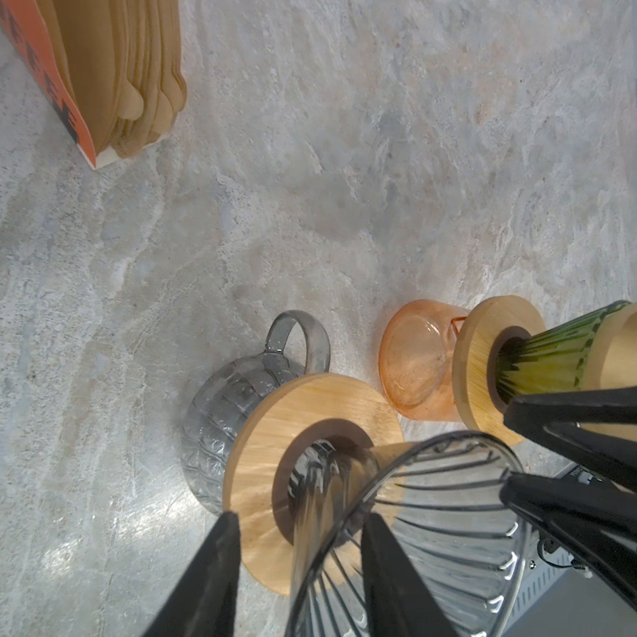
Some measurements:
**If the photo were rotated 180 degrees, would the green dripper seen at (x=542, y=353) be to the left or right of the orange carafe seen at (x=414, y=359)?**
left

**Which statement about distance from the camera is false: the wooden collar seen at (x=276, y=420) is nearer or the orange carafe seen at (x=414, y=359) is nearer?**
the orange carafe is nearer

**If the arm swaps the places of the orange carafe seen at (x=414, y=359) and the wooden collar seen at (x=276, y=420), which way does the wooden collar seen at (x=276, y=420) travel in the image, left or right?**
right

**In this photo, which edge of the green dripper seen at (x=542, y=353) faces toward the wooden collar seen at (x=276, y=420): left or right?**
left

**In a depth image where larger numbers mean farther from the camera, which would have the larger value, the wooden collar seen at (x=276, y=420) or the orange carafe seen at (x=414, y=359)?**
the orange carafe

